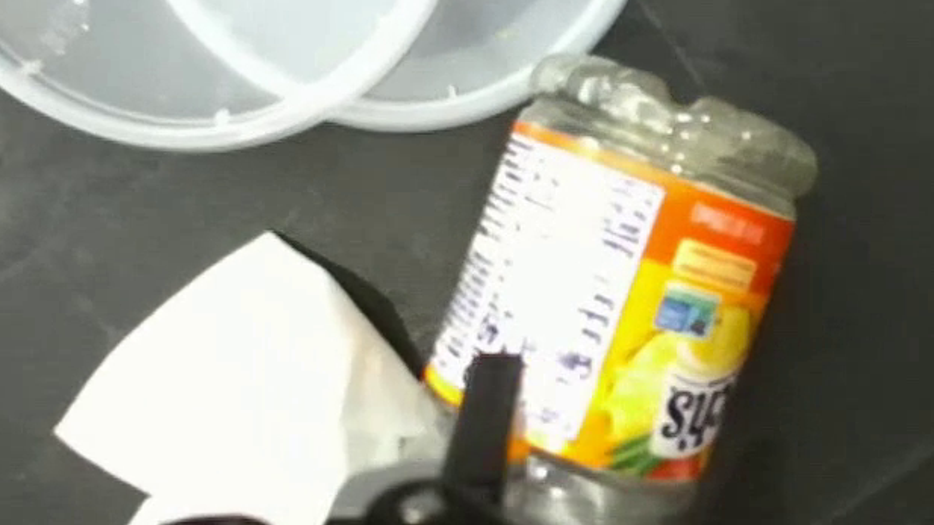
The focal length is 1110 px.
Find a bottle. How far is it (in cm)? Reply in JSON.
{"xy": [638, 218], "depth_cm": 20.1}
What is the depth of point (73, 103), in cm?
23.7
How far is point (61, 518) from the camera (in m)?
0.267
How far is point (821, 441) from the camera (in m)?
0.280
